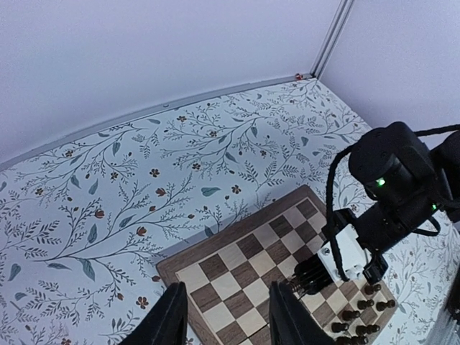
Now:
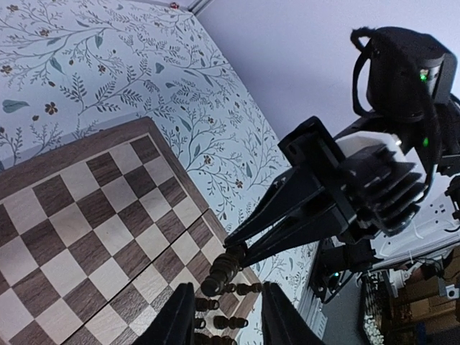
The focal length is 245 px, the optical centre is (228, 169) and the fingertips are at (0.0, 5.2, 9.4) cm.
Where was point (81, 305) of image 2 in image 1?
[266, 312]
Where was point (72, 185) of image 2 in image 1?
[261, 238]
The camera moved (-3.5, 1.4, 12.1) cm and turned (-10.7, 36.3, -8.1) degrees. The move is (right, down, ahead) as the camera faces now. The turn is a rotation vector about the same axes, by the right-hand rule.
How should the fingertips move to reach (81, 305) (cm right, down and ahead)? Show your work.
In image 1: (266, 312)
Lens distortion: too large to triangulate
Estimated depth ≈ 15.5 cm
Right of the camera ≈ -12.0 cm
Down from the camera ≈ 11.1 cm
From the fingertips = (right, down, depth) − fingertips = (-12.0, 11.1, 15.5) − (0.0, 5.2, 9.4) = (-12.0, 5.9, 6.1) cm
If I closed now, would that point be between the fingertips? no
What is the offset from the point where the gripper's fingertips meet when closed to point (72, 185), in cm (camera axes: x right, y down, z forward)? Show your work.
In image 1: (261, 238)
Lens distortion: too large to triangulate
Estimated depth ≈ 19.3 cm
Right of the camera ≈ -14.2 cm
Down from the camera ≈ 1.5 cm
From the fingertips = (right, down, depth) − fingertips = (-14.2, 1.5, 19.3) − (0.0, 5.2, 9.4) = (-14.2, -3.7, 9.9) cm
If I closed now, would that point be between the fingertips? no
